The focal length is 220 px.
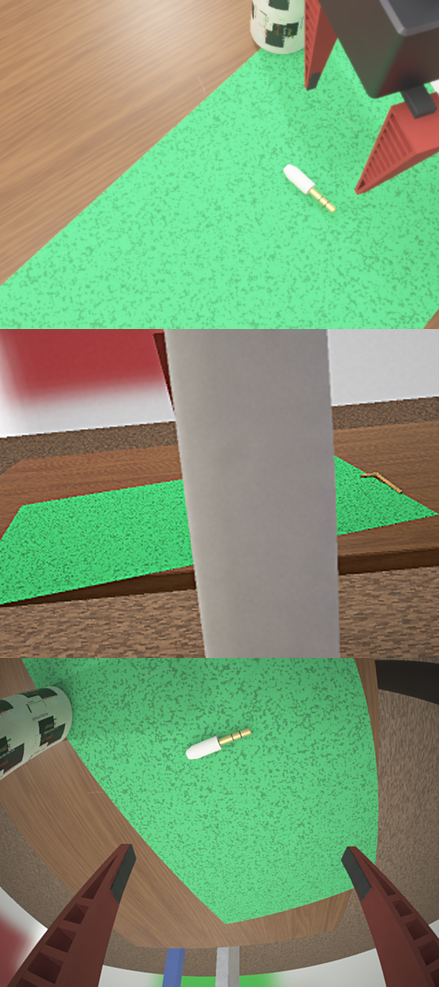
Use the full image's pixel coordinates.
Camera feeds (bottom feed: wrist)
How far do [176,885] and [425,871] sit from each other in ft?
8.806

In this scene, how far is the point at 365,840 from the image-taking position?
25.3 centimetres

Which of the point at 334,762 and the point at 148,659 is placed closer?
the point at 148,659

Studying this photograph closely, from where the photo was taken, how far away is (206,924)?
40.3cm

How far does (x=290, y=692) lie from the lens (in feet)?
0.516

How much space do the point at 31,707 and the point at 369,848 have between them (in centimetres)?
42.7

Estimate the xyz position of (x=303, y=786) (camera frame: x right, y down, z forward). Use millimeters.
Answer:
(88, -38, 212)

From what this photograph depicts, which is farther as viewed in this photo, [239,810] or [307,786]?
[239,810]

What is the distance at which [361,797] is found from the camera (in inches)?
8.45

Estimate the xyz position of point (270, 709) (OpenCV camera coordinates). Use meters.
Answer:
(0.044, -0.099, 0.168)

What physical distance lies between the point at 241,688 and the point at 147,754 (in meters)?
0.108

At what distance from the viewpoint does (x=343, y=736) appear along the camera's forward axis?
176 mm

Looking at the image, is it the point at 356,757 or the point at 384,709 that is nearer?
the point at 356,757

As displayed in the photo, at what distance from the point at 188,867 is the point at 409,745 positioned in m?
1.412

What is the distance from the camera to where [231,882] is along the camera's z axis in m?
0.310

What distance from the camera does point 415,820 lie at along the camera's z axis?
1.184 m

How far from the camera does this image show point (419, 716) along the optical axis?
0.754 meters
